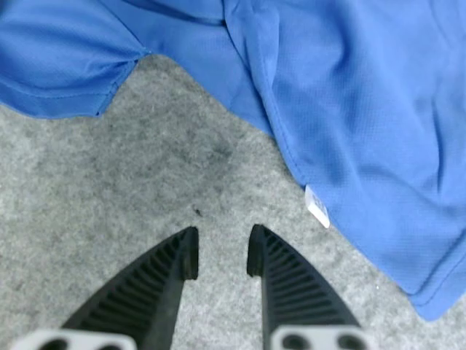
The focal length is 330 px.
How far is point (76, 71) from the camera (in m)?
0.17
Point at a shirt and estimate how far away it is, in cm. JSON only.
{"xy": [349, 109], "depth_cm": 17.4}
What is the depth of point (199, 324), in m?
0.16
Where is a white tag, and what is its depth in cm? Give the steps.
Position in the image: (317, 205)
Endpoints: (304, 192), (329, 225)
Size in pixels = √((329 - 304)² + (225 - 192)²) = 41 px
Actual size ≈ 2.1 cm
Depth = focal length × actual size / size in pixels = 330 × 2.1 / 41 = 16.9 cm
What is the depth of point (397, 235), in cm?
16.9
